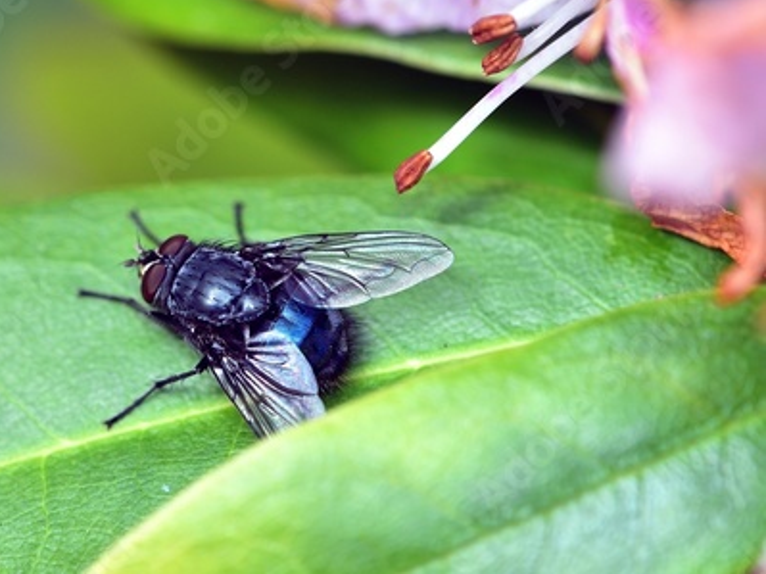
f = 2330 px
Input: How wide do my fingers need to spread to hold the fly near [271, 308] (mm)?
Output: I'd put it at 11 mm.
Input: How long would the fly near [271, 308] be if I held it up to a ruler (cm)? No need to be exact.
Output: That's around 2 cm.
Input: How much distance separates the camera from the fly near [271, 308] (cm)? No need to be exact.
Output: Estimated at 11 cm.
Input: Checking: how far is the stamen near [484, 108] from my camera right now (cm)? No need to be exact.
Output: Close to 10 cm.
